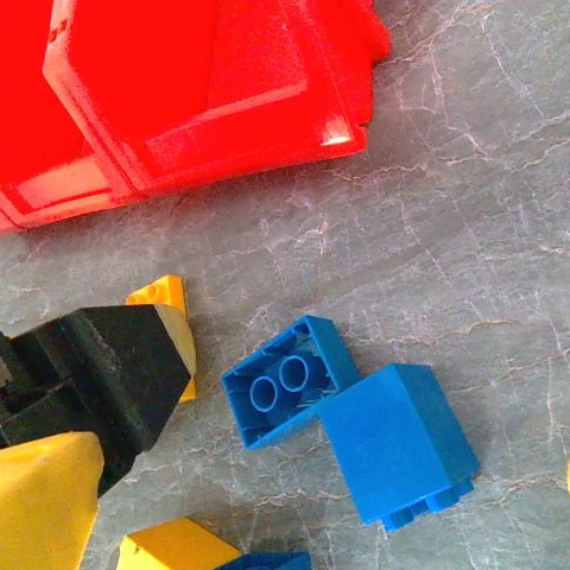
To crop the yellow lego at (176, 545) out of the photo while keeping the blue lego at (405, 456), which edge should you trim from: top or bottom?
Options: bottom | top

bottom

Reading the photo as a north-up map, which of the yellow lego at (176, 545) or the blue lego at (405, 456) would you reach first when walking in from its northern edge?
Options: the yellow lego | the blue lego

the blue lego

Suppose a sheet of paper hides the photo's right half. Would most of the yellow lego at (176, 545) be hidden?
Options: yes | no

no

If the image were flipped so that up becomes down, which side of the yellow lego at (176, 545) would the blue lego at (405, 456) be on, left or right?
Options: left | right

right

Which way, left or right, should you tell someone standing behind the camera and facing the same way to turn so the blue lego at (405, 456) is straight ahead?
Options: left | right

right

